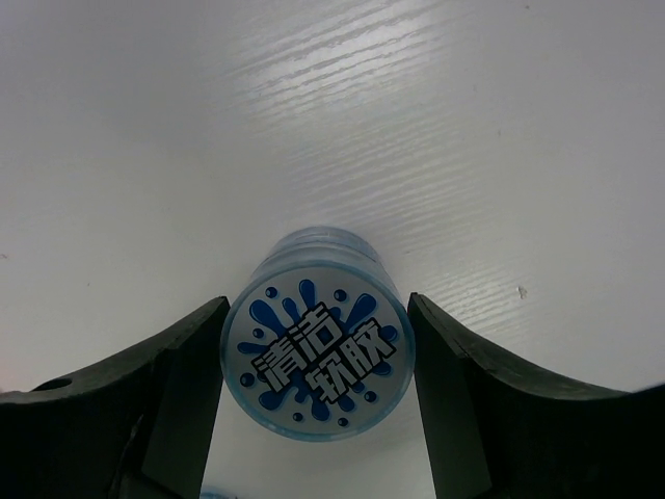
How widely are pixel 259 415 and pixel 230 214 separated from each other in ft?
0.314

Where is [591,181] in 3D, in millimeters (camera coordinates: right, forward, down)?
(120, 189, -33)

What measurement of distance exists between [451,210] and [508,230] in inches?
1.15

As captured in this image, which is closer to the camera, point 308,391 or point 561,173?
point 308,391

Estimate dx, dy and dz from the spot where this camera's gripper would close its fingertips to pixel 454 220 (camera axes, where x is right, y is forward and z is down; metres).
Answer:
(0.062, 0.044, -0.034)

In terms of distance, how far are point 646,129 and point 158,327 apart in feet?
0.819

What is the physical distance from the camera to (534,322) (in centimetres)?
20.4

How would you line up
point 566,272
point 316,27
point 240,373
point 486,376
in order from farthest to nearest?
1. point 566,272
2. point 316,27
3. point 240,373
4. point 486,376

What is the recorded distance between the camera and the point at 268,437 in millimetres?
218

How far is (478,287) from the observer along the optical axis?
0.200 meters

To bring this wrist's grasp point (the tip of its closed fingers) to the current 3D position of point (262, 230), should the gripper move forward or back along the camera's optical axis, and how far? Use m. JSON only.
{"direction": "forward", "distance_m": 0.045}

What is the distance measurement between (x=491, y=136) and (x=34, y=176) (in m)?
0.213

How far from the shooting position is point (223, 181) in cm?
19.0

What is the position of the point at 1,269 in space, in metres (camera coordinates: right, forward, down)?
(-0.164, 0.200, 0.009)

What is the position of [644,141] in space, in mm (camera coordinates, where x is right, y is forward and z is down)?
(142, 186, -51)

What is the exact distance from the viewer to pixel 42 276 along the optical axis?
0.658 feet

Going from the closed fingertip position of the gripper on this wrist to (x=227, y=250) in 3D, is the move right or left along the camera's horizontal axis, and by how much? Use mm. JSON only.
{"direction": "left", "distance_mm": 46}

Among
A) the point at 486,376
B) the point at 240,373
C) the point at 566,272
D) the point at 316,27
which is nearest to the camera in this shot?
the point at 486,376

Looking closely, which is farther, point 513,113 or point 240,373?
point 513,113

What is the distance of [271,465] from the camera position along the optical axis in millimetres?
221

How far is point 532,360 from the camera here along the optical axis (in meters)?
0.208

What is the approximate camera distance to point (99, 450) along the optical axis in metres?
0.065

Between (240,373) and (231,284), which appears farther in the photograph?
(231,284)

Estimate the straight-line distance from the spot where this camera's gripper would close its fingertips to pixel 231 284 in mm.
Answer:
68

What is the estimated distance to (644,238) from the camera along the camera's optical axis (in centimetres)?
19.5

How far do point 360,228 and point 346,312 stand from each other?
7.5 centimetres
